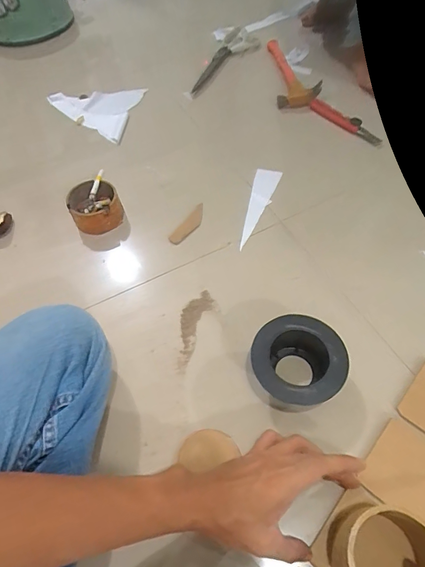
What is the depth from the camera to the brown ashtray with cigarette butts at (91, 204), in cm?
63.4
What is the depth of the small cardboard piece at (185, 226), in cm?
61.8
